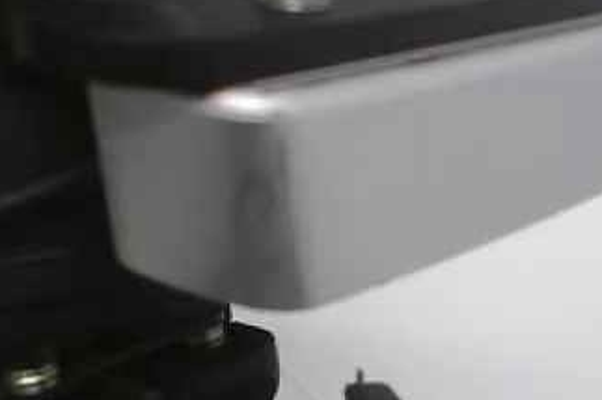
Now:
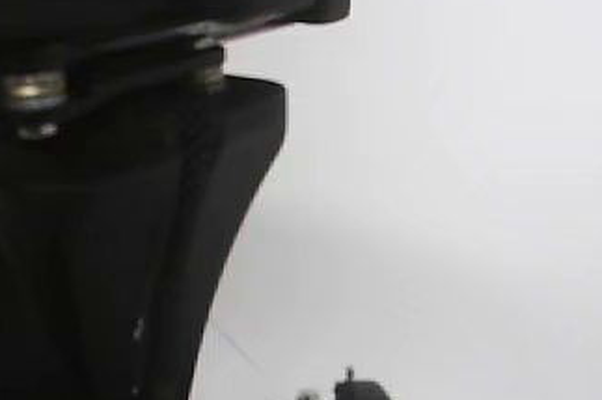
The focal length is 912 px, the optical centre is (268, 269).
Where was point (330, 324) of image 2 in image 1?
[398, 368]
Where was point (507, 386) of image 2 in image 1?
out of view
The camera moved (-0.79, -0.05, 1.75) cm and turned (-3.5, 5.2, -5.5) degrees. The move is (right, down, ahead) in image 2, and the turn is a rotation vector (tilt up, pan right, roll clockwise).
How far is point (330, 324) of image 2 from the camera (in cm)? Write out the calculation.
Match in image 1: (398, 368)
Lens distortion: small
With the camera's turn undone = (398, 368) rotated by (3.5, -5.2, 5.5) degrees = (307, 319)
Disparity in x = 307 − 330 = -23 px
Pixels from centre = 307 − 268 = 39 px
Depth = (focal length × move right − pixels from centre × move ahead) ÷ disparity = (912 × (-0.79) − 39 × 1.75) ÷ (-23) = (-720.48 − 68.25) ÷ (-23) = -788.73 ÷ (-23) = 34.3 cm
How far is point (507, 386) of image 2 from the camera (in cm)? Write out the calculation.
Match in image 1: out of view, so can't triangulate
Estimated depth ≈ 37.6 cm
